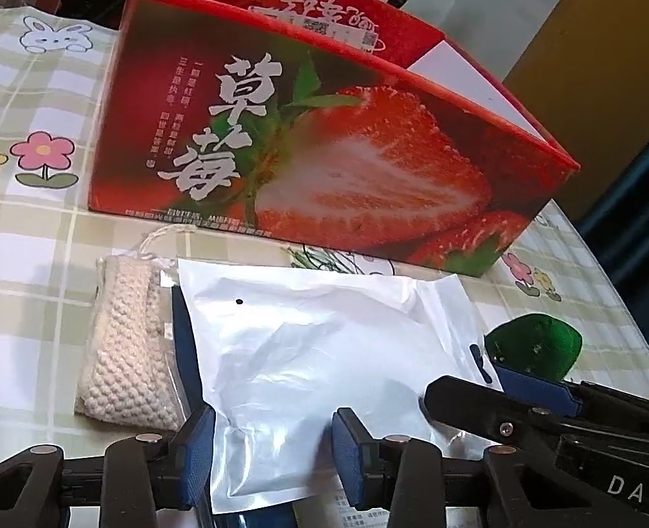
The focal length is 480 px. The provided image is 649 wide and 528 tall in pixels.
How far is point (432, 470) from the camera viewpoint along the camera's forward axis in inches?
3.46

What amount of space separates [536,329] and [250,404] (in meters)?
0.187

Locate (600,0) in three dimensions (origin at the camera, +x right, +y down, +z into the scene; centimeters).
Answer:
(46.9, -44.4, 61.5)

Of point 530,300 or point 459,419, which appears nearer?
point 459,419

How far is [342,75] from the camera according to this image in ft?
0.725

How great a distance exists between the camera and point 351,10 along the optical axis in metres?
0.410

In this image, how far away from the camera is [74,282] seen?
0.679 feet

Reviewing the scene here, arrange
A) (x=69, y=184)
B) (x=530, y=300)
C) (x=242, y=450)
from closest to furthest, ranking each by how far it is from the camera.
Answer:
(x=242, y=450), (x=69, y=184), (x=530, y=300)

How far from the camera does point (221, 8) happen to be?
18.1 cm

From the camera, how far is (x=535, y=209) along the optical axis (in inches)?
13.20

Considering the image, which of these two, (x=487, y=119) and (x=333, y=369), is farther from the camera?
(x=487, y=119)

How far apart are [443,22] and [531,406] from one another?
1303 millimetres

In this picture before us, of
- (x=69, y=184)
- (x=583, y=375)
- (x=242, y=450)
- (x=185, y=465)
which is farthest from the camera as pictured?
(x=583, y=375)

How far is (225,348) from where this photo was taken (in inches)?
6.43

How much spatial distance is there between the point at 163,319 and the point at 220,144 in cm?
9.9

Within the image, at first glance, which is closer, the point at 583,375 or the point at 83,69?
the point at 83,69

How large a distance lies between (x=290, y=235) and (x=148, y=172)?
0.322 ft

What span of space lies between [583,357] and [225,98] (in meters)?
0.372

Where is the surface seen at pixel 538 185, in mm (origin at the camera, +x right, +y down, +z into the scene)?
(153, -57, 315)

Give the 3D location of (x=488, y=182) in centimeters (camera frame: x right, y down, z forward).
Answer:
(10.8, -5.4, 30.2)

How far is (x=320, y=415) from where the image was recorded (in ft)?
0.539

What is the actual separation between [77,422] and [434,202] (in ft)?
0.789

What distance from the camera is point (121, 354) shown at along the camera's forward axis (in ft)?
0.529
